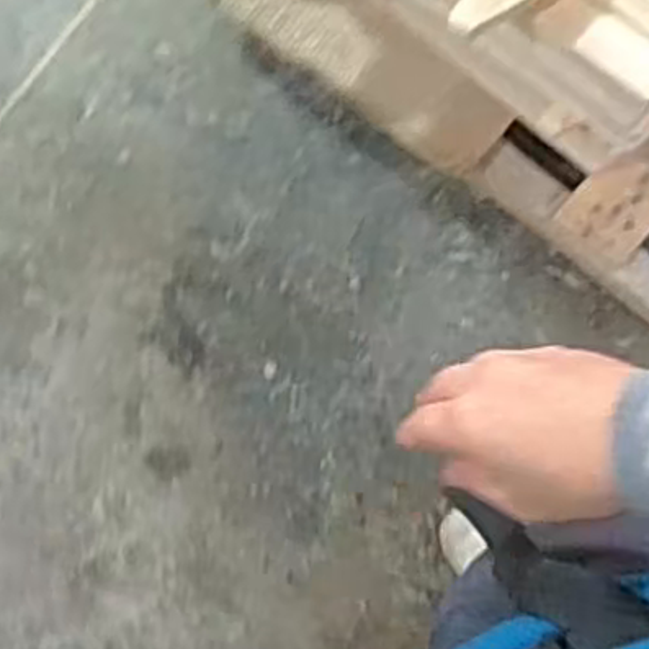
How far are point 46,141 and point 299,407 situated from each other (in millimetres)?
464

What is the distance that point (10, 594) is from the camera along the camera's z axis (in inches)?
53.23

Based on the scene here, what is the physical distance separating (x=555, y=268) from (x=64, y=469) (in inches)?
24.53

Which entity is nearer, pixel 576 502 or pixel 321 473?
pixel 576 502

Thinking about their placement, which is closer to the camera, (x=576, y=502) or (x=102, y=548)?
(x=576, y=502)

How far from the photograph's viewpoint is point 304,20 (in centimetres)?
120.5

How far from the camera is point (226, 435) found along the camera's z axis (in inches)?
51.61

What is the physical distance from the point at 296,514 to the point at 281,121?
1.531 feet

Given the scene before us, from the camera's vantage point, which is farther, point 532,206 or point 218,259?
point 218,259

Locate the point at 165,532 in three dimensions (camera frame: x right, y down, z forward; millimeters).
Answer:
(-189, 247, 1318)

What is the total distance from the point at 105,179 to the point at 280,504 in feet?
1.486

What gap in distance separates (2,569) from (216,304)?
1.388 feet

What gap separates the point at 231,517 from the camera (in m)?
1.313

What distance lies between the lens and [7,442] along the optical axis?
1.354 metres

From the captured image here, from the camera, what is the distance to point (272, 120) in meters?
1.337

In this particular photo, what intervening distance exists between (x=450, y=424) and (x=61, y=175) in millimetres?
1037

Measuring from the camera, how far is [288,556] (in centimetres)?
130.1

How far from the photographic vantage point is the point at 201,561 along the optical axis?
4.314ft

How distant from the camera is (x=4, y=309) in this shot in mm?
1373

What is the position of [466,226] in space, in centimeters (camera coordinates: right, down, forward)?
(16.3, -11.3, 129.7)

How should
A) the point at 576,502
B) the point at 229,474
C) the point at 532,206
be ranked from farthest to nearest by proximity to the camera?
1. the point at 229,474
2. the point at 532,206
3. the point at 576,502

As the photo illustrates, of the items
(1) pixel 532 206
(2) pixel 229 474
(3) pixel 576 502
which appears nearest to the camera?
(3) pixel 576 502

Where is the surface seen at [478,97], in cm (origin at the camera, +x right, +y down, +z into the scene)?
(15.9, -23.7, 117.1)
